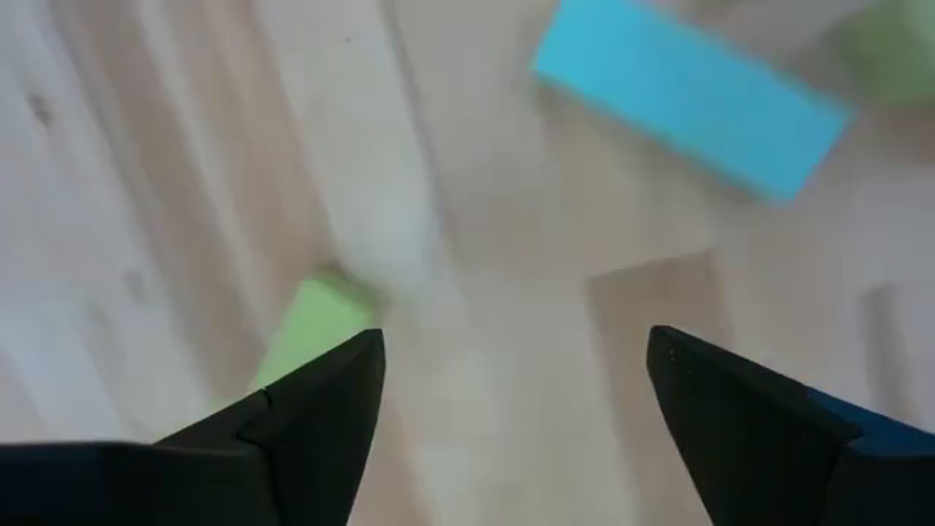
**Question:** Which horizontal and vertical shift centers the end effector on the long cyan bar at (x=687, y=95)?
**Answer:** Right 5.4 centimeters, up 5.6 centimeters.

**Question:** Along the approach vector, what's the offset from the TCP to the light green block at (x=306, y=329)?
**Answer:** Around 6.5 centimeters.

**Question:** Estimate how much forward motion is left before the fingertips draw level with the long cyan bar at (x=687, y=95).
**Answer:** Around 5.3 centimeters.

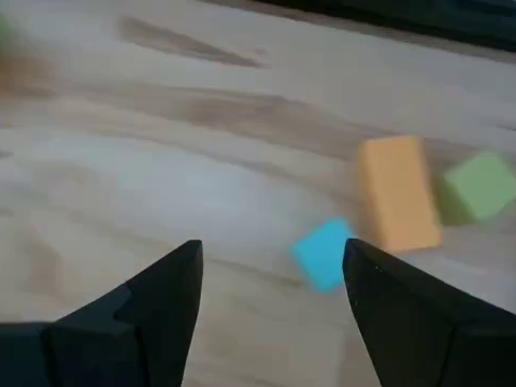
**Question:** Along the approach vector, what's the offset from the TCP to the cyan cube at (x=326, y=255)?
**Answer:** Around 6.2 centimeters.

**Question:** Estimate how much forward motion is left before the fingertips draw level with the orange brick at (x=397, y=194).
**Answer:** Around 7.6 centimeters.

